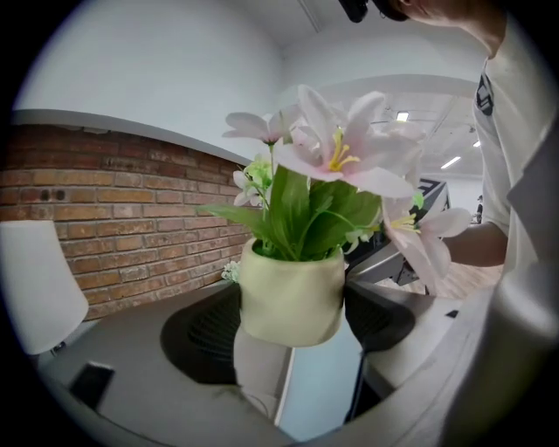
In camera coordinates, the spot at pixel (204, 126) has a depth of 41.3 centimeters.
In camera coordinates, the spot at pixel (172, 206) has a depth of 44.0 centimeters.
In camera coordinates, the spot at pixel (310, 299) has a depth of 6.3 centimeters.
In camera coordinates, the spot at pixel (238, 238) has a depth of 73.8 centimeters.
In camera coordinates, the spot at pixel (216, 171) has a depth of 60.8 centimeters.
